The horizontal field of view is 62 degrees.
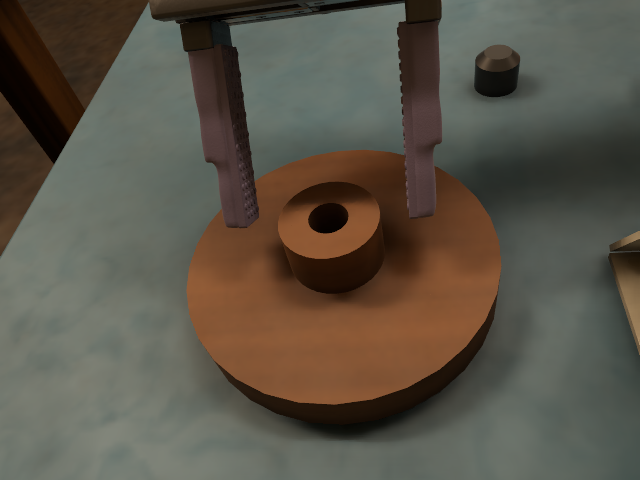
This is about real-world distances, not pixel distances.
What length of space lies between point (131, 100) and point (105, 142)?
48mm

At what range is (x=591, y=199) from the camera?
26.7 centimetres

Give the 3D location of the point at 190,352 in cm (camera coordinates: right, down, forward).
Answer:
(-6.1, 5.3, 25.1)

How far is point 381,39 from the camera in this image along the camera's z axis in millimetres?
396

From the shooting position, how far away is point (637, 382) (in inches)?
8.13

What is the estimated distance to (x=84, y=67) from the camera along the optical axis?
6.781 feet

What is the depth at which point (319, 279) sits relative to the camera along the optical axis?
0.745ft

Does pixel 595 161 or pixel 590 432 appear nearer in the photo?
pixel 590 432

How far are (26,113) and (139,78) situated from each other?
0.339m

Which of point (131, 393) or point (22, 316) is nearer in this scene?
point (131, 393)

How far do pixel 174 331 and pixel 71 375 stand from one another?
52mm

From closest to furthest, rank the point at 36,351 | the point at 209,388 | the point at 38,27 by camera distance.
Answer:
the point at 209,388, the point at 36,351, the point at 38,27

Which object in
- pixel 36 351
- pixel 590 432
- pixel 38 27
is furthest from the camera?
pixel 38 27

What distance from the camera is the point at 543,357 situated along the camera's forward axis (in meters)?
0.219

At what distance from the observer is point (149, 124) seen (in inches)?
14.90

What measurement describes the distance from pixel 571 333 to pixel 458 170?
0.359ft

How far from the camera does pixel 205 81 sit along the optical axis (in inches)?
8.43

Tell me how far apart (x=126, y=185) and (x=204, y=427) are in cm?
17.6

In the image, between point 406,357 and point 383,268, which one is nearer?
point 406,357

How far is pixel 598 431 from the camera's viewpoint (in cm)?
19.8

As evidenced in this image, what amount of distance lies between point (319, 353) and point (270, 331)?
0.080ft

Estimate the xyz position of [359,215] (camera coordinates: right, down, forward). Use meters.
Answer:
(0.017, -0.010, 0.226)

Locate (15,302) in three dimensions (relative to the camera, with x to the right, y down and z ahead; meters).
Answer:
(-0.165, 0.034, 0.291)
